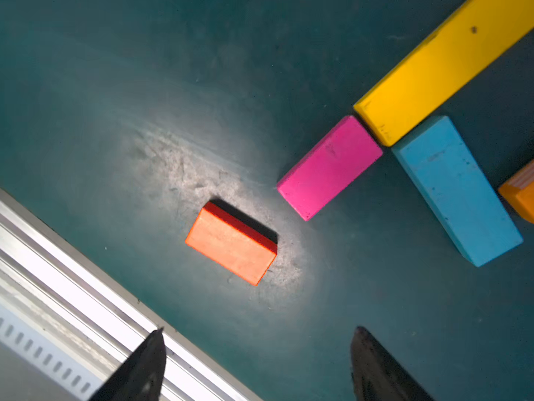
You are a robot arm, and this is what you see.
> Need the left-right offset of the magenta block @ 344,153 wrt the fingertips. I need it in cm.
It comes to 5.5 cm right.
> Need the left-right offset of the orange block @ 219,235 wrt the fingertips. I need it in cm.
It comes to 2.4 cm left.
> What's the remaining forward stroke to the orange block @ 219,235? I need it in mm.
Around 85 mm to go.
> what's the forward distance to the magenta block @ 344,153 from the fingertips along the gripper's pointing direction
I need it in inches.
The magenta block @ 344,153: 3.4 in.
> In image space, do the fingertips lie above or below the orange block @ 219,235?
In the picture, the fingertips are below the orange block @ 219,235.
